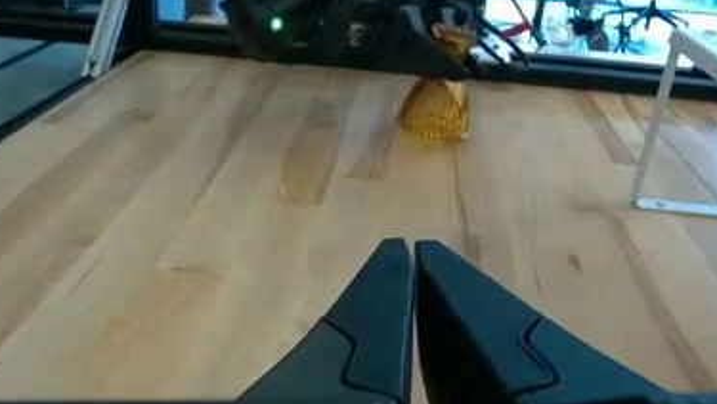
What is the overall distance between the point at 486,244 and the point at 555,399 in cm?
36.7

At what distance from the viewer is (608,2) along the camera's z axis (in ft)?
10.231

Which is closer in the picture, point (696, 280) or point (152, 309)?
point (152, 309)

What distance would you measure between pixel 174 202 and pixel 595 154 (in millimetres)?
368

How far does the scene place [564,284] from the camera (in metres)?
0.384

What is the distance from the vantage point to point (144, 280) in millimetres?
365

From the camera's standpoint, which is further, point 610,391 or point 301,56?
point 301,56

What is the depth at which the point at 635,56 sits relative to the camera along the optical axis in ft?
2.583

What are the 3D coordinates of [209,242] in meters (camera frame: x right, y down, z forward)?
(-0.095, 0.025, 0.403)

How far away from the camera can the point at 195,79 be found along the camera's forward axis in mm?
677

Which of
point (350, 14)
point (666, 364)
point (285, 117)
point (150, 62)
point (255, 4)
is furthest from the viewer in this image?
point (150, 62)

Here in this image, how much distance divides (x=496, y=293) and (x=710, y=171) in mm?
545

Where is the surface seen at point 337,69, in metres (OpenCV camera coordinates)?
(-0.025, -0.158, 0.735)

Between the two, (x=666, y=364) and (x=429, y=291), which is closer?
(x=429, y=291)

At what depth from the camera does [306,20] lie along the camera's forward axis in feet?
1.822

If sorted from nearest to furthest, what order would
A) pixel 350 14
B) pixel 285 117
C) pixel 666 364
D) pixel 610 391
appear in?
pixel 610 391
pixel 666 364
pixel 350 14
pixel 285 117

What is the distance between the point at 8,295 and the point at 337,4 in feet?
1.009

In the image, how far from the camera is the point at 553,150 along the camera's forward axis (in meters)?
0.564

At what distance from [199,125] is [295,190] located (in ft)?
0.495

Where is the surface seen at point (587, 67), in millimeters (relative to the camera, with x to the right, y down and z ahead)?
(279, -163, 741)

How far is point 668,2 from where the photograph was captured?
3.148m

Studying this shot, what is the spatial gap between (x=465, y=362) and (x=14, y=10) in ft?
2.852

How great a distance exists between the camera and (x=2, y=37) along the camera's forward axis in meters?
0.762
